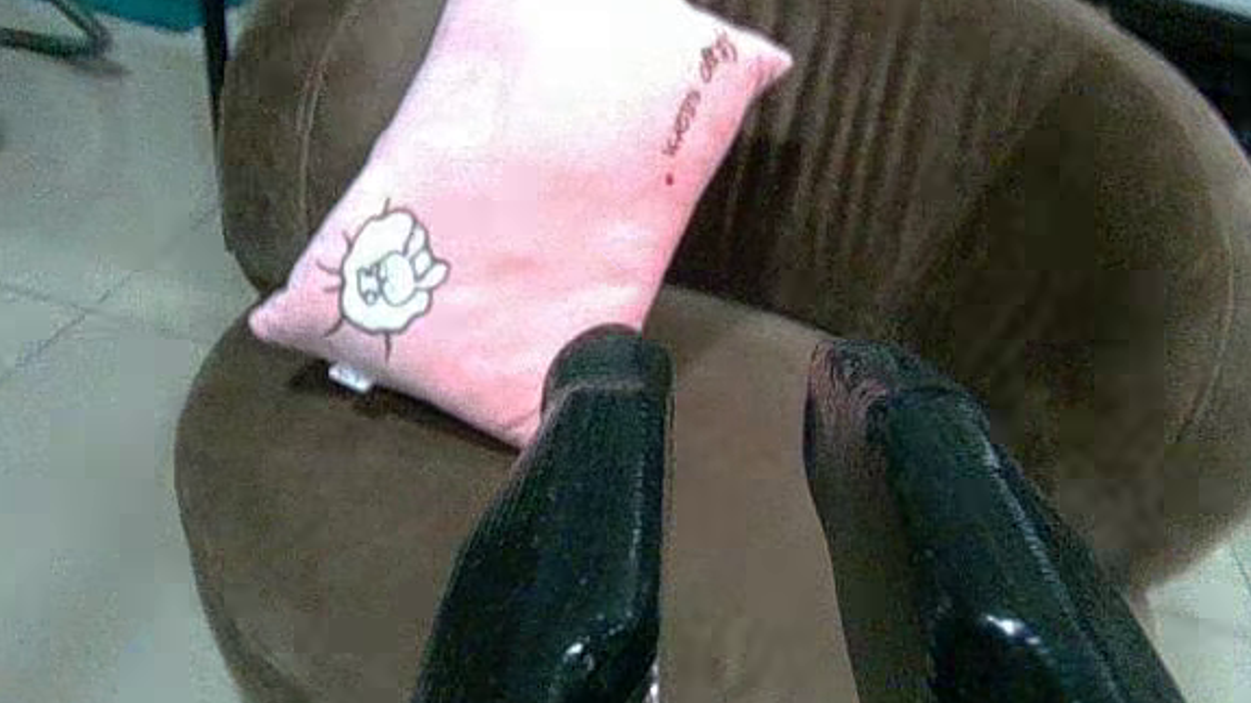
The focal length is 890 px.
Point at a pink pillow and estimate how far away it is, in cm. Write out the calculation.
Position in the image: (514, 216)
Endpoints: (392, 120), (662, 273)
Apparent span = √((662 − 392)² + (273 − 120)²) = 310 px
True span ≈ 22.5 cm
Distance from the camera = focal length × true span ÷ apparent span = 890 × 22.5 ÷ 310 = 64.6 cm
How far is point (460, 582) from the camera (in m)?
0.062
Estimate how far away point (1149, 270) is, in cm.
66.9
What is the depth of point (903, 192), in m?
0.799
